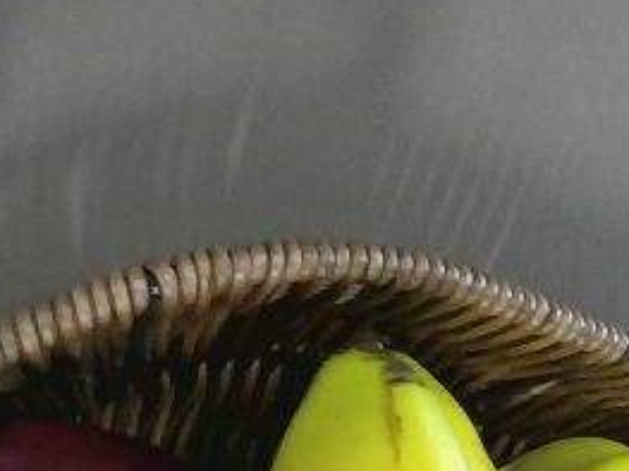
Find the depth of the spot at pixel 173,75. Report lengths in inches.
8.7 inches
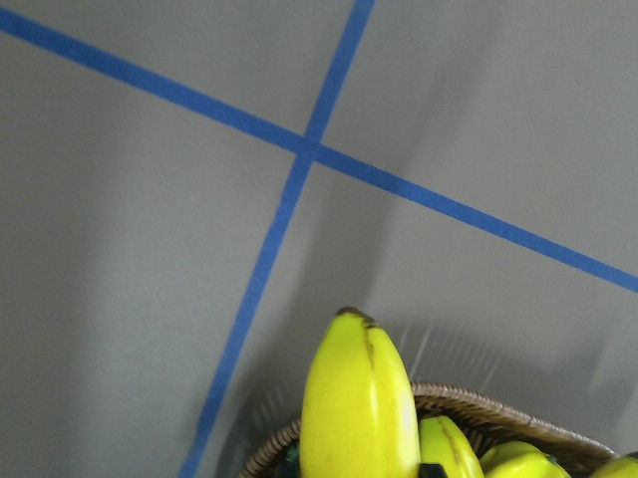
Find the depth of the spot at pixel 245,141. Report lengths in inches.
9.8 inches
